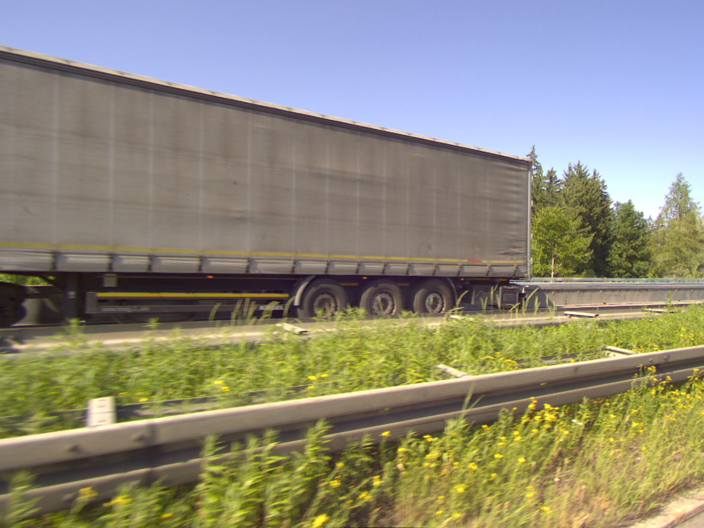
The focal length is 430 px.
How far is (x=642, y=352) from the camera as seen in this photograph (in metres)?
3.87

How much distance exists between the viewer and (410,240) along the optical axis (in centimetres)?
910

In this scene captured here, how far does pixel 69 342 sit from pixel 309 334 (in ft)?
5.67

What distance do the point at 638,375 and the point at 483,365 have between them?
1.37 meters

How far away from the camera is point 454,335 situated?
12.5 feet

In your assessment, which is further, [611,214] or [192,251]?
[611,214]

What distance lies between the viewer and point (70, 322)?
2.99 meters

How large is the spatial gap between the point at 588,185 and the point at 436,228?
228 feet

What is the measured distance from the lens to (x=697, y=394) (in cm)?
356

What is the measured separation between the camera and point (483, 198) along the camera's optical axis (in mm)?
10005

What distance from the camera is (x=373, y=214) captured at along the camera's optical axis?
28.6 feet

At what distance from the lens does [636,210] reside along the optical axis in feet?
215

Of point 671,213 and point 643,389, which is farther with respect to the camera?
point 671,213

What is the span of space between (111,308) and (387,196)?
525 cm

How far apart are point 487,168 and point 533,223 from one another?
202 cm

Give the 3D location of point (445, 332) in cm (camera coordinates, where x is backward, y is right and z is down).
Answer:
(-366, 80, 57)

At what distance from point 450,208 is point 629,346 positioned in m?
5.88

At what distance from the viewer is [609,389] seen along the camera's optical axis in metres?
3.32

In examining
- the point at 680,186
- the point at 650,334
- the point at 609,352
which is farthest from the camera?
the point at 680,186

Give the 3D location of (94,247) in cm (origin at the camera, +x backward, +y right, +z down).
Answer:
(-669, -378, -23)

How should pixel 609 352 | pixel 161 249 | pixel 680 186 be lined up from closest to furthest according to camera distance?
pixel 609 352 → pixel 161 249 → pixel 680 186

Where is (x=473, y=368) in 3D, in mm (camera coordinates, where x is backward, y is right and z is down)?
(-3206, 919, 759)

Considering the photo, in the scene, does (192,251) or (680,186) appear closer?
(192,251)
